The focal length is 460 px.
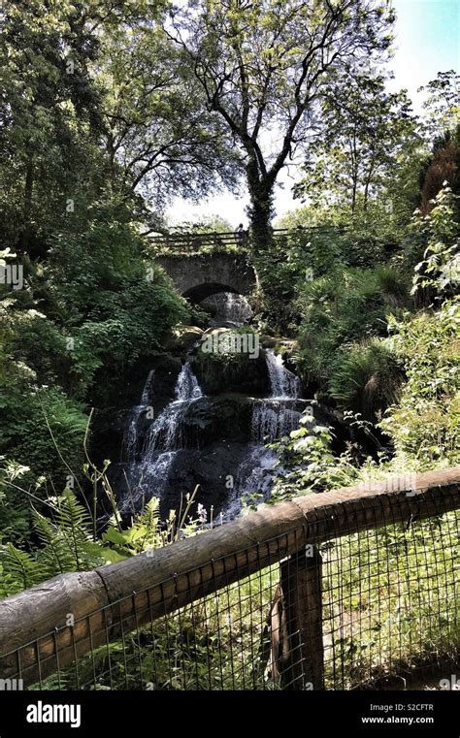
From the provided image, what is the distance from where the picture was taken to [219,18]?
59.3 ft

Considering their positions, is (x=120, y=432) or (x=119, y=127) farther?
(x=119, y=127)

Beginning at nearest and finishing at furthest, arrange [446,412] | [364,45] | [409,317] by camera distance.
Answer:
[446,412], [409,317], [364,45]

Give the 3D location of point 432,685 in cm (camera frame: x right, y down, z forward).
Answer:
(108, 169, 247)

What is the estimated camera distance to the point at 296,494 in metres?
4.21

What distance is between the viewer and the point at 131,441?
11258 mm

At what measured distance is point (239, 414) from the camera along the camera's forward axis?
11.1 m

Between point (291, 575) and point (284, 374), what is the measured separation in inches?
406

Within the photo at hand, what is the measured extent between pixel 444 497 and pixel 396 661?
97 centimetres

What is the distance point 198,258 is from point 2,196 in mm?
8295

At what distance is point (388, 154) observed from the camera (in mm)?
22219

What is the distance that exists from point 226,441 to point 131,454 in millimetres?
2323

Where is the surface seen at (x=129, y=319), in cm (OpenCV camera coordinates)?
(-291, -143, 1342)

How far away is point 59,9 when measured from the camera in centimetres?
1400

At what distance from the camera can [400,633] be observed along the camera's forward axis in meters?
2.54

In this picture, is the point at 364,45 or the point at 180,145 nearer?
the point at 364,45

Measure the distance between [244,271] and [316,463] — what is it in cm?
1576

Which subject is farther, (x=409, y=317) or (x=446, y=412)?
(x=409, y=317)

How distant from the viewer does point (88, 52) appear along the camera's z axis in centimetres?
1495

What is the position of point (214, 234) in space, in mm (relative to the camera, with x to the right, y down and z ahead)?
(-683, -6126, 21031)

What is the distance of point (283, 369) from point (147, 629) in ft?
33.7

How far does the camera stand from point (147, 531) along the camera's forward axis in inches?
119

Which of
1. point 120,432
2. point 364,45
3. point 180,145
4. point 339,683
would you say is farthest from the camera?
point 180,145
